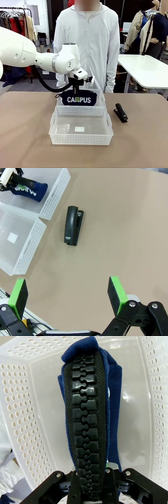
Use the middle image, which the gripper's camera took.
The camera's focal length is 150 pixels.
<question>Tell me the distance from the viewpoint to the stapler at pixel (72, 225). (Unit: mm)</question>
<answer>447 mm</answer>
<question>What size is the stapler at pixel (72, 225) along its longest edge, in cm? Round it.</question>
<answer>12 cm</answer>
